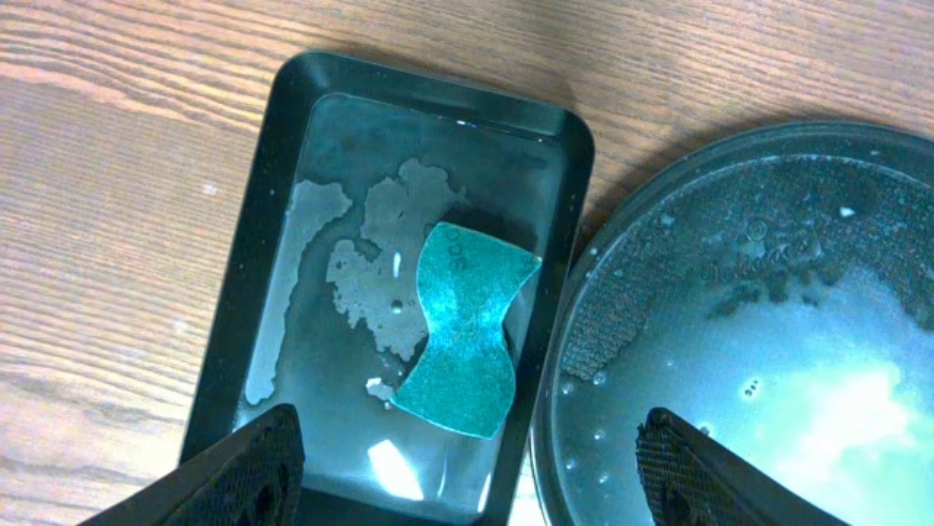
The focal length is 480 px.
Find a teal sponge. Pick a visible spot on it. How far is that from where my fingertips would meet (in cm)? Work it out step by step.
Where the fingertips would meet: pixel (466, 432), depth ≈ 9.5 cm
Teal sponge: pixel (464, 329), depth ≈ 27.4 cm
Ahead = object depth - fingertip depth = 27.4 - 9.5 = 17.9 cm
Right of the fingertips ≈ -0.3 cm
Down from the fingertips ≈ 0.4 cm
Distance = √(ahead² + right² + down²) = √(17.9² + (-0.3)² + 0.4²) = 17.9 cm
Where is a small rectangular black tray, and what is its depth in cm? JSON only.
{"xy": [248, 292], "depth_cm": 28.4}
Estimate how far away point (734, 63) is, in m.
0.310
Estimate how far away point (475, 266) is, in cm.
27.2
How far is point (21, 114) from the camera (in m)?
0.307
